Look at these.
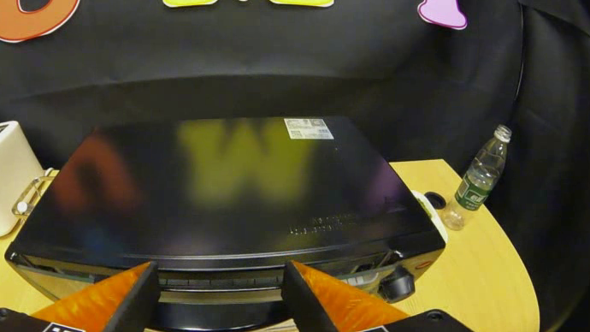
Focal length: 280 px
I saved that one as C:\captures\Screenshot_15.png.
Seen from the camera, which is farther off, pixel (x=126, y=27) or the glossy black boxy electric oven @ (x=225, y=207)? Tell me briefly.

Farther: pixel (x=126, y=27)

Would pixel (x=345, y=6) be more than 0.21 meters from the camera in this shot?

yes

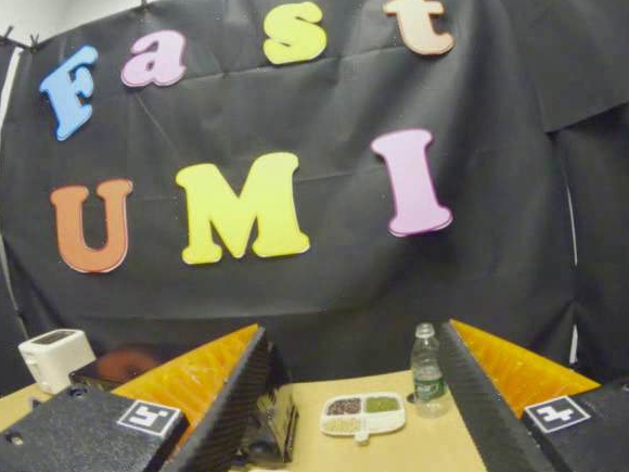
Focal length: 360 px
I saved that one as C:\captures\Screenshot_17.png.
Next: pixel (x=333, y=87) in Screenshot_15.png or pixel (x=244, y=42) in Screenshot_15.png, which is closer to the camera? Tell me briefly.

Pixel (x=244, y=42) in Screenshot_15.png, I think.

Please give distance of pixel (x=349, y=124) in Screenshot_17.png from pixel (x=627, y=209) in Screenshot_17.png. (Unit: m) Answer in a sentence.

That's roughly 0.787 meters.

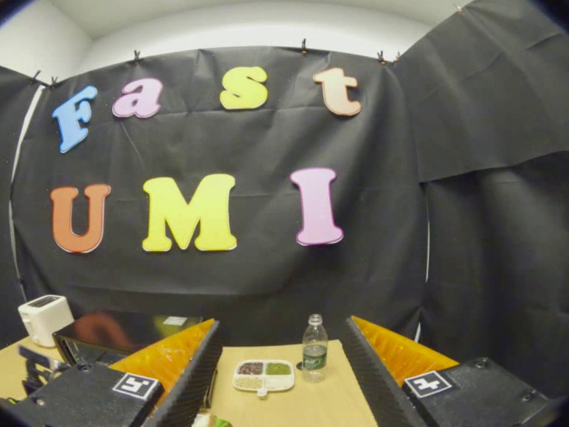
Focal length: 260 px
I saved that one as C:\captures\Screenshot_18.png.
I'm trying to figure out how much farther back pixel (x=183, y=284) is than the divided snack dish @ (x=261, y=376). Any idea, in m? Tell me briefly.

Close to 0.268 meters.

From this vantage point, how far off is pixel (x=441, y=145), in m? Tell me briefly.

0.789 meters from the camera.

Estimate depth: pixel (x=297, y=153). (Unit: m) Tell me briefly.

About 0.926 meters from the camera.

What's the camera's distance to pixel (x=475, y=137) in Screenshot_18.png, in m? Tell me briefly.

Roughly 0.613 meters.

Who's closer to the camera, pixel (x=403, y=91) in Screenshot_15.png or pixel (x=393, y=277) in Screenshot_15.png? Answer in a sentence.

It looks like pixel (x=393, y=277) in Screenshot_15.png is nearer.

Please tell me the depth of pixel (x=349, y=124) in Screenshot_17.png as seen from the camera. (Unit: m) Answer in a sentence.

The camera is 0.908 meters from pixel (x=349, y=124) in Screenshot_17.png.

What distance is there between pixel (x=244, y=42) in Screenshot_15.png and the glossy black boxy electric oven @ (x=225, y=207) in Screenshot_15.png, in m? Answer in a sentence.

I'd say 0.411 meters.

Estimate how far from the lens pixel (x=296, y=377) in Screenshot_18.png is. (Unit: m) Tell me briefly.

Roughly 0.552 meters.

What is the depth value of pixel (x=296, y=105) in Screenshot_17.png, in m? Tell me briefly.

Roughly 0.924 meters from the viewpoint.

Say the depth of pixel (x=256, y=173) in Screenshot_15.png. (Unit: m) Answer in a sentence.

It's 0.207 meters away.

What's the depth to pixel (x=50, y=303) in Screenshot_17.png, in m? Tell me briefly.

0.854 meters, roughly.

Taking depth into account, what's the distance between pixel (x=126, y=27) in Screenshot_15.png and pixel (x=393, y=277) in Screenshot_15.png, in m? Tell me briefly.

Roughly 0.574 meters in a straight line.

